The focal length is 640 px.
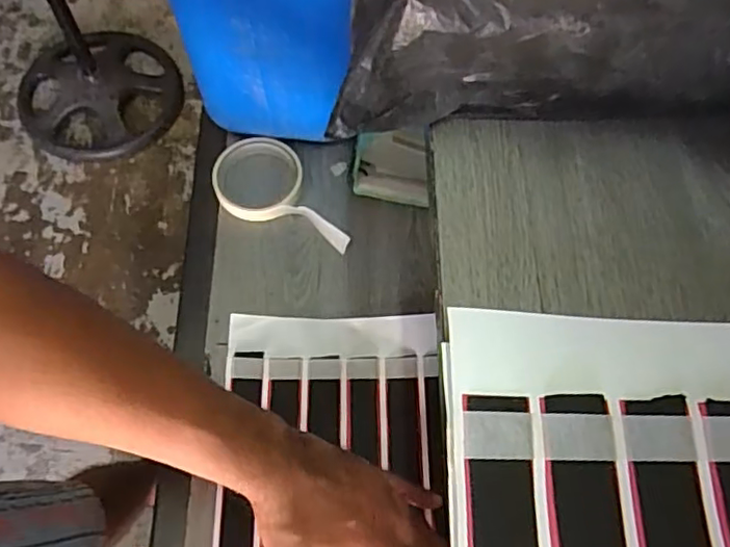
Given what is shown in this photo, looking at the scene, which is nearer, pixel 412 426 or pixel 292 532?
pixel 292 532

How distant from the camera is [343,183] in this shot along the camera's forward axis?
0.672m

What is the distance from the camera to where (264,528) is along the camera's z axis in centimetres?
43.3

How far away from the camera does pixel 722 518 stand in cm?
26.2

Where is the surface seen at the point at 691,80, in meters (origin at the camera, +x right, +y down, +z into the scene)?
(0.162, -0.096, 0.318)

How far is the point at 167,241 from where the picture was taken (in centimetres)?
153.5

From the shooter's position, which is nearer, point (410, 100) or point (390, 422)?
point (410, 100)

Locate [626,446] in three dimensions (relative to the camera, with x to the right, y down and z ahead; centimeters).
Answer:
(10.7, 7.1, 26.2)

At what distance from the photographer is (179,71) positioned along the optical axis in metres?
1.729

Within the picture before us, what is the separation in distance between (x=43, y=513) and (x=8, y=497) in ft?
0.122

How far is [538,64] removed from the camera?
311 mm

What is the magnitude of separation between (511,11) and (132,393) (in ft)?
0.931

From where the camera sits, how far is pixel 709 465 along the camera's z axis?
263 millimetres

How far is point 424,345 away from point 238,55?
0.307 metres

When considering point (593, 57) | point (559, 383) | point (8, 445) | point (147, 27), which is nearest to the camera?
point (559, 383)

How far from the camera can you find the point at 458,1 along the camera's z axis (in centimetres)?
27.7

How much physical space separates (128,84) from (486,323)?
171.8 cm

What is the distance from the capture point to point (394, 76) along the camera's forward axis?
1.003 feet

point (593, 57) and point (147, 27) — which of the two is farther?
point (147, 27)

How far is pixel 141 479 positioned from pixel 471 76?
90.8 cm

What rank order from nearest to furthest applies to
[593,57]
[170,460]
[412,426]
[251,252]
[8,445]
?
[593,57] < [170,460] < [412,426] < [251,252] < [8,445]

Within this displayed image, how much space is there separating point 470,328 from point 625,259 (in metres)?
0.100

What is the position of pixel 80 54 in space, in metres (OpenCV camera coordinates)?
(-0.727, -0.559, 1.632)
